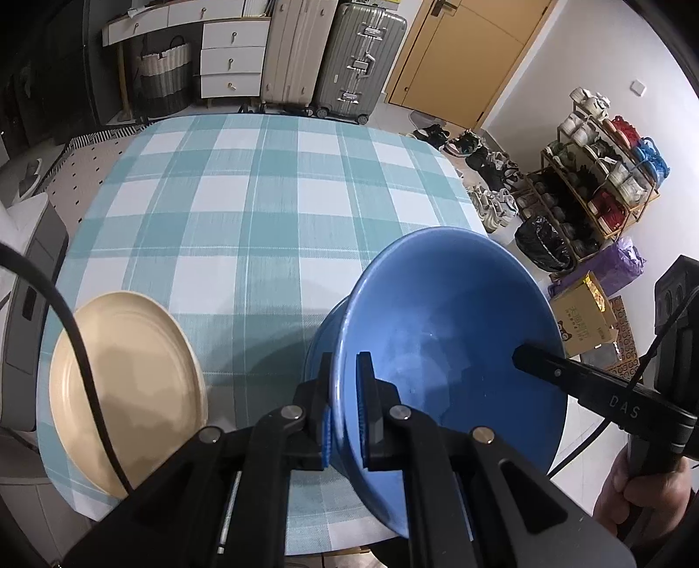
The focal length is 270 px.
Depth check: which is nearer the camera, the blue bowl @ (446, 350) or the point at (225, 122)?
=> blue bowl @ (446, 350)
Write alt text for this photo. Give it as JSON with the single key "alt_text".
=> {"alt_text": "A black gripper holds a blue bowl above a table with a checked cloth, next to a cream plate."}
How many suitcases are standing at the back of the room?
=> There are two suitcases.
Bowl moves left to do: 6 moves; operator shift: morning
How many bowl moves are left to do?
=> There are 6 moves left to do.
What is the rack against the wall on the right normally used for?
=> It is normally used for storing shoes.
